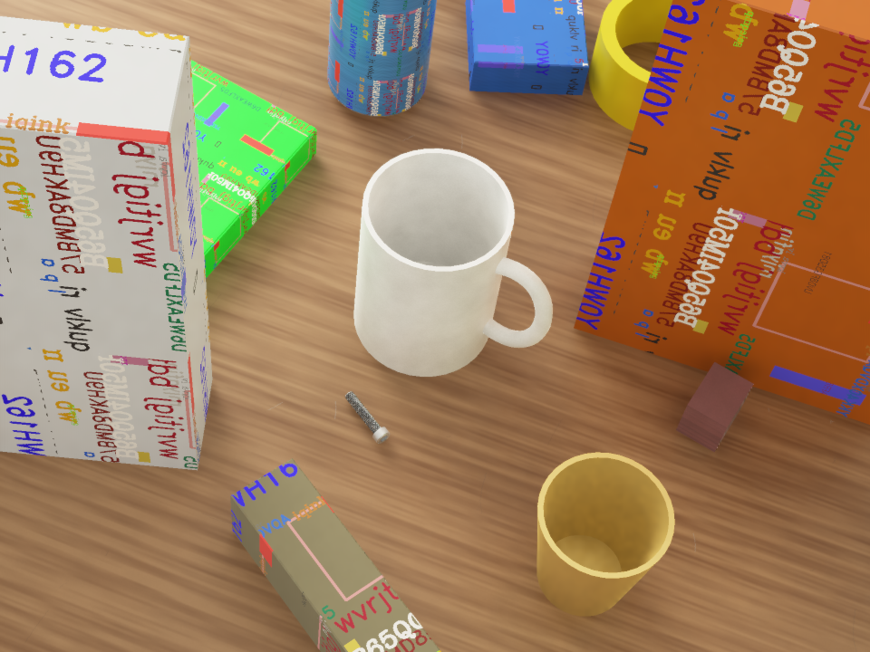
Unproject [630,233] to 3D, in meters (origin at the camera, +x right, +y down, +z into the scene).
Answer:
(0.107, -0.051, 0.857)

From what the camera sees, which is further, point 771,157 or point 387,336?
point 387,336

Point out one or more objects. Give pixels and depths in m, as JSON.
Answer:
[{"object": "mug", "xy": [439, 231], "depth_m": 0.934}, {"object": "box", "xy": [526, 46], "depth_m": 1.030}]

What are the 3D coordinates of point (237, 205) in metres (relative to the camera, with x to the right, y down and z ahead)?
(-0.120, -0.073, 0.946)

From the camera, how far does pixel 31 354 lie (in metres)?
0.779

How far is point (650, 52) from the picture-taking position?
1.077m

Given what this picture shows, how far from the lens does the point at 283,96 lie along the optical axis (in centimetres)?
102.7

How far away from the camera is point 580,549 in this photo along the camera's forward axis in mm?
866

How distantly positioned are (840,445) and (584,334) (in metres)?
0.165

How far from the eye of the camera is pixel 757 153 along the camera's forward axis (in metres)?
0.775

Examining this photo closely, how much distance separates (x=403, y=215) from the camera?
0.915m

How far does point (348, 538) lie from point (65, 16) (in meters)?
0.446

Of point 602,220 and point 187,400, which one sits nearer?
point 187,400

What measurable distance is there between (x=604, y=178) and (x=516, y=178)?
5.8 cm

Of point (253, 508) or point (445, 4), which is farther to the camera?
point (445, 4)

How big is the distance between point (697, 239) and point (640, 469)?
0.427 feet

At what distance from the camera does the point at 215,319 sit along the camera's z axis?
0.931 m

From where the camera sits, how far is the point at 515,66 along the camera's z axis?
1023 mm
